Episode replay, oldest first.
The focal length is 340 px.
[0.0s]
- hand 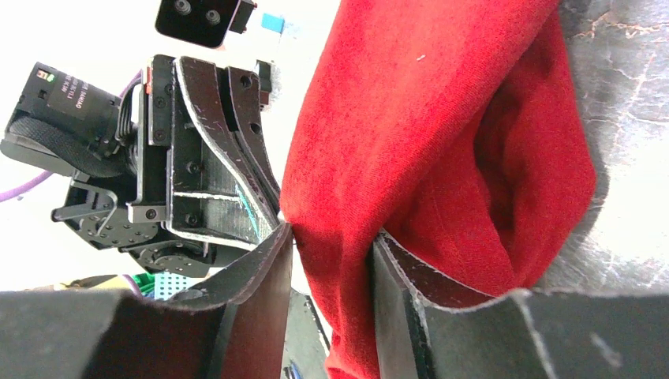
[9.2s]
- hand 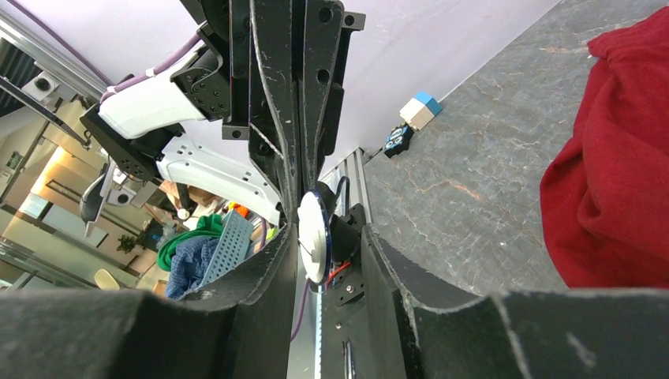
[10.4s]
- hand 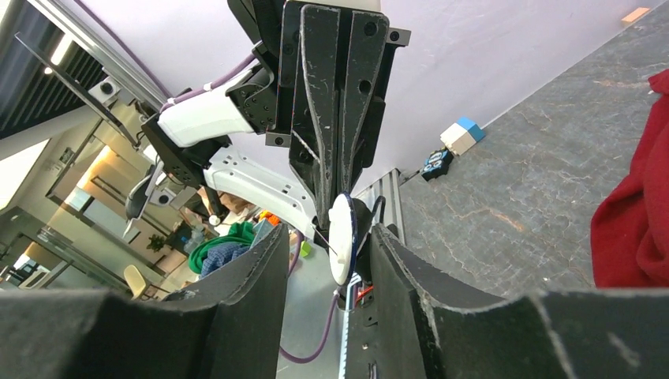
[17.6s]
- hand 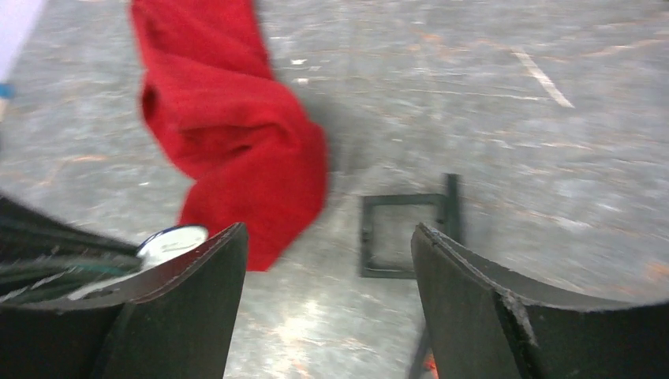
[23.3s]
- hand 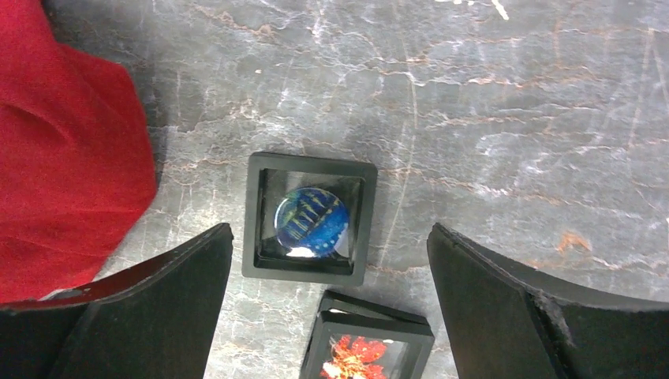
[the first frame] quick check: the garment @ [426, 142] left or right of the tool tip Right.
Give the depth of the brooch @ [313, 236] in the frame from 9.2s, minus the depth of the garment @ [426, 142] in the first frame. 0.04 meters.
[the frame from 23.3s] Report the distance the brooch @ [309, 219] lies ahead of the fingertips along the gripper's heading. 0.03 meters.
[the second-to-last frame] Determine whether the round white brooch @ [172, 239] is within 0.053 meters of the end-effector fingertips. Nope.
